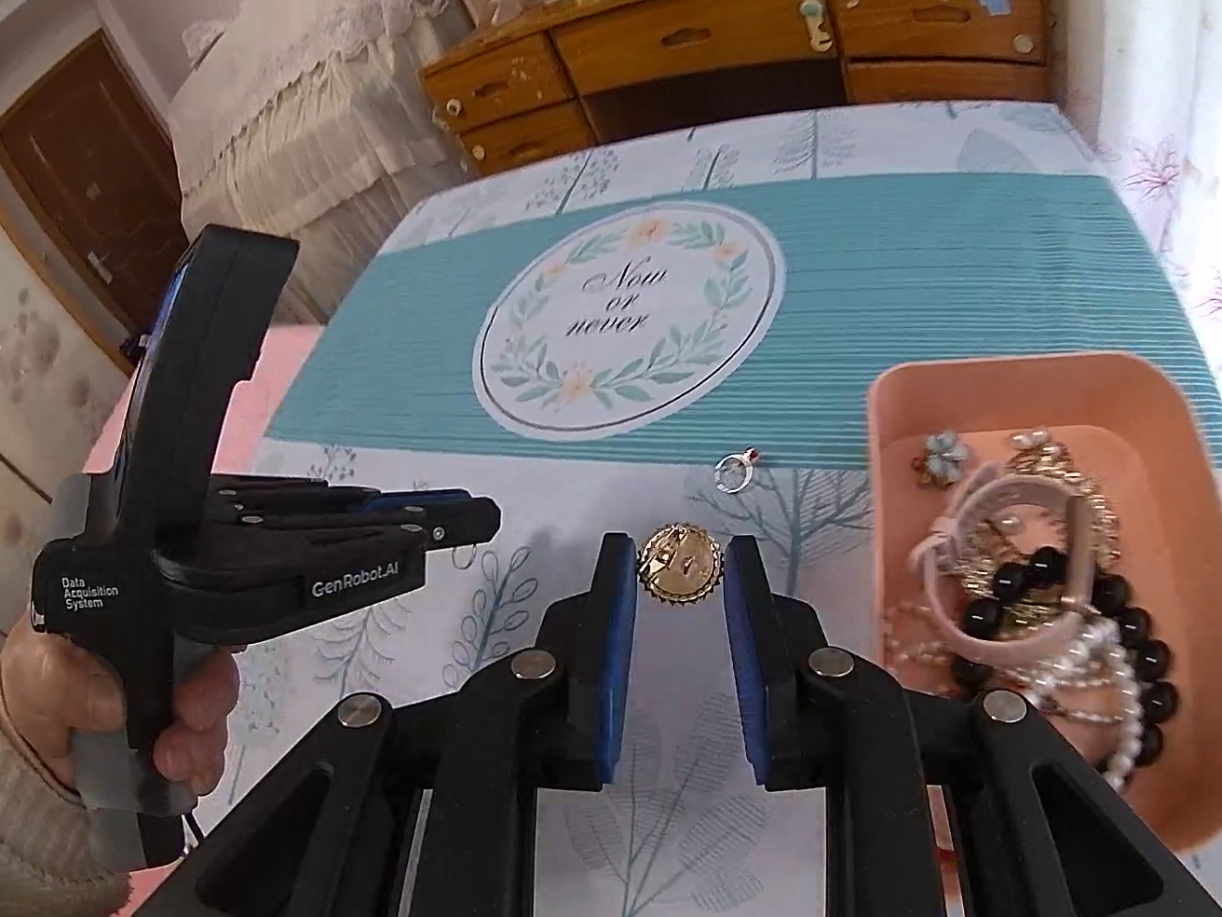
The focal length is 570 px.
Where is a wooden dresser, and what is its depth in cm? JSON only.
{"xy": [845, 13], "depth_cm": 68.7}
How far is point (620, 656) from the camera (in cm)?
8.6
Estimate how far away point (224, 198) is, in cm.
134.4
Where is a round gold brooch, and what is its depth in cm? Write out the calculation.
Location: (679, 564)
Opposite edges: (680, 524), (680, 603)
Apparent span = 603 - 524 = 79 px
Real span ≈ 1.8 cm
Distance from the camera = focal length · real span / apparent span = 570 · 1.8 / 79 = 13.0 cm
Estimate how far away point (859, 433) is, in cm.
24.0
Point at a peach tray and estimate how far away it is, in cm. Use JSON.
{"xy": [1124, 420], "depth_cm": 18.3}
